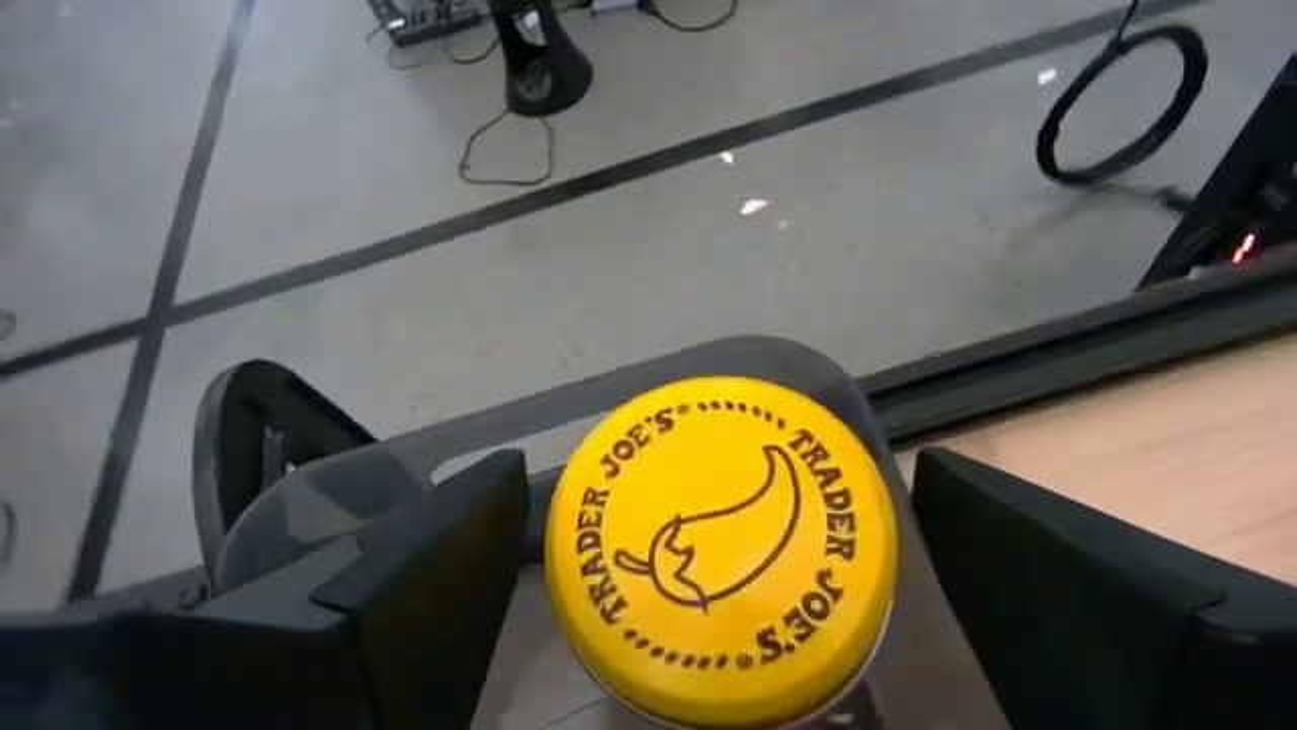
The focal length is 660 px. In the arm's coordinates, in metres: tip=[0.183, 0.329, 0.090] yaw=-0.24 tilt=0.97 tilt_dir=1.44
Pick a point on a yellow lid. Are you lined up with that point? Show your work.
Yellow lid: pixel (722, 538)
Going straight down, the gripper lands at: (714, 486)
Gap right in the picture ≈ 0.001 m
Gap up in the picture ≈ -0.017 m
Picture right, in the arm's axes = (cos(yaw), sin(yaw)) = (cos(-0.24), sin(-0.24)) = (0.971, -0.238)
Picture up, in the arm's axes = (-sin(yaw), cos(yaw)) = (0.238, 0.971)
Move = gap right × picture right + gap up × picture up = 0.001 × (0.971, -0.238) + (-0.017) × (0.238, 0.971) = (-0.003, -0.017) m
Target = tip + move = (0.183, 0.329) + (-0.003, -0.017) = (0.180, 0.312) m
Distance to move = √((-0.003)² + (-0.017)²) = 0.017 m
Lined up (within 0.02 m)? 0.017 < 0.02, so yes
